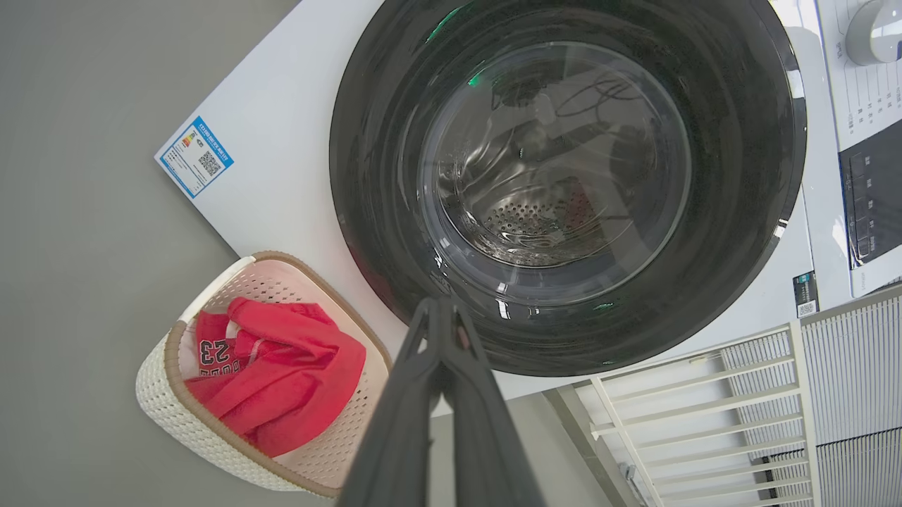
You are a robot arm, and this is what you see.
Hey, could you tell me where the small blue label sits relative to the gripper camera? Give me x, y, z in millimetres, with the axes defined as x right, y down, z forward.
(-328, -110, 435)
